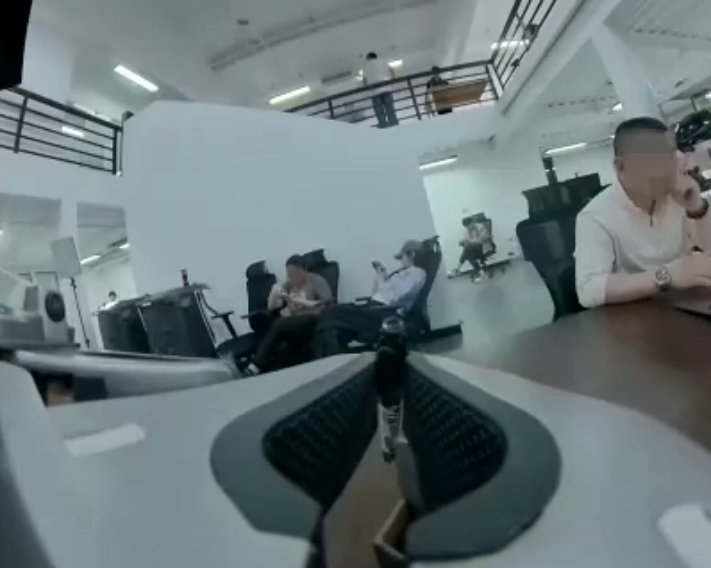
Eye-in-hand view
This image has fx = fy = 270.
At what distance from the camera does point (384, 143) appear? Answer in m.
about 2.48 meters

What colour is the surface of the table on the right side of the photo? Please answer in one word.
Brown

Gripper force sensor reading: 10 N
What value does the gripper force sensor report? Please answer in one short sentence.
The gripper force sensor reports 10 N.

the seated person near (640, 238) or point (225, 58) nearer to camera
the seated person near (640, 238)

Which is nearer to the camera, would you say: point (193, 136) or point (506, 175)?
point (193, 136)

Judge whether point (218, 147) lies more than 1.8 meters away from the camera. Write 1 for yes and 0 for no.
1

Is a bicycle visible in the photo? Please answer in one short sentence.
No, a bicycle is not visible in the photo.

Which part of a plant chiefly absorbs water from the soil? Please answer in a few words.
The roots

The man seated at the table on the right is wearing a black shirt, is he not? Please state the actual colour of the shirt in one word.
White

